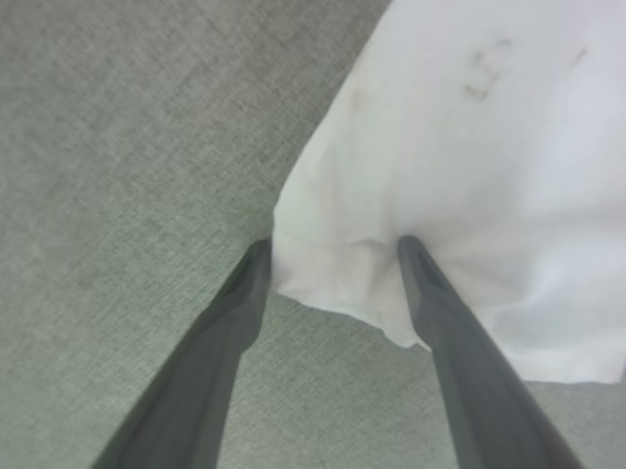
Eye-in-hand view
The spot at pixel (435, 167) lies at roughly 9 cm from the camera.
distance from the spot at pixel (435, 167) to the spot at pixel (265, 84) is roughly 5 cm
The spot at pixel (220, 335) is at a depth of 7 cm.
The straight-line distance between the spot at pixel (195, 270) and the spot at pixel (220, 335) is 3 cm.
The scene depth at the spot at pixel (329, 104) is 8 cm.
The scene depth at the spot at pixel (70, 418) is 14 cm.
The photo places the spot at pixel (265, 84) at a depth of 8 cm.
